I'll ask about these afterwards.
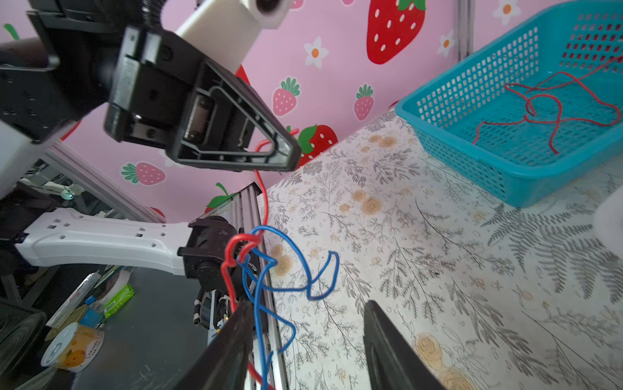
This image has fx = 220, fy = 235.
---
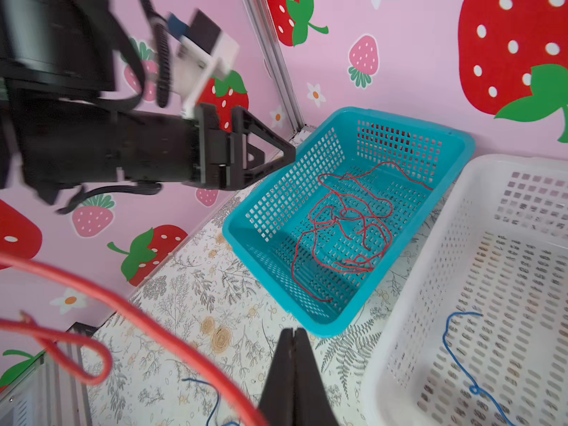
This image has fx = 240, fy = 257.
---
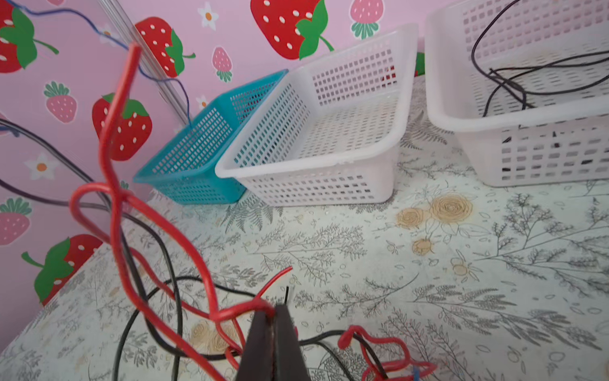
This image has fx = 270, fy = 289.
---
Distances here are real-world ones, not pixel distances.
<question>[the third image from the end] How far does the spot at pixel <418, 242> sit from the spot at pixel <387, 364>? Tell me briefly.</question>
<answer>Estimated: 30.5 cm.</answer>
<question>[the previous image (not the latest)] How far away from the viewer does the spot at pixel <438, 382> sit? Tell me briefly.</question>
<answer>28.0 cm, roughly.</answer>
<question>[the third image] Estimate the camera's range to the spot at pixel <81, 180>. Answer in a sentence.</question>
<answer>It's about 63.4 cm away.</answer>
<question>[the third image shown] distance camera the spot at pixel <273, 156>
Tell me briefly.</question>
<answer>Roughly 48.4 cm.</answer>
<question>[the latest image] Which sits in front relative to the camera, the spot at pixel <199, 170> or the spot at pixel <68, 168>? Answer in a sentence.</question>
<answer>That's the spot at pixel <199, 170>.</answer>
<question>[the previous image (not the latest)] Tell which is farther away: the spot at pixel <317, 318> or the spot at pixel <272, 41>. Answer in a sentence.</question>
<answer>The spot at pixel <272, 41> is the farther one.</answer>
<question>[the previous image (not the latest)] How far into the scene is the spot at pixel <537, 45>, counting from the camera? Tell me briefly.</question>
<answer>Depth: 26.7 cm.</answer>
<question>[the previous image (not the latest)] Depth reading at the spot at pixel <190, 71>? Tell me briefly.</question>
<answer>21.4 cm.</answer>
